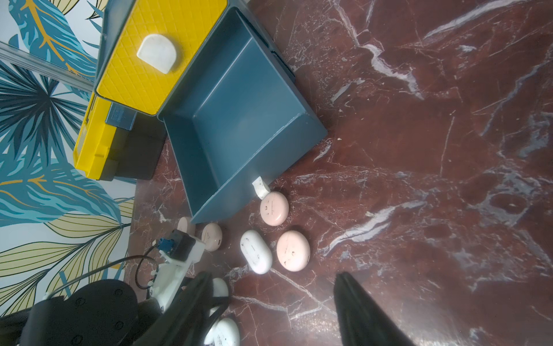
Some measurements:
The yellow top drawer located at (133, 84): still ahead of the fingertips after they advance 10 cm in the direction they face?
yes

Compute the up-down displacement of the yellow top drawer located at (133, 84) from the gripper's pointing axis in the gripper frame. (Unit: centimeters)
Shift 6.8 cm up to line up.

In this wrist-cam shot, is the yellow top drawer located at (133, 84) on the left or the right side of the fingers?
From what I can see, left.

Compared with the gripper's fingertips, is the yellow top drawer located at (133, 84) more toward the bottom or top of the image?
The yellow top drawer located at (133, 84) is closer to the top edge than the gripper's fingertips.

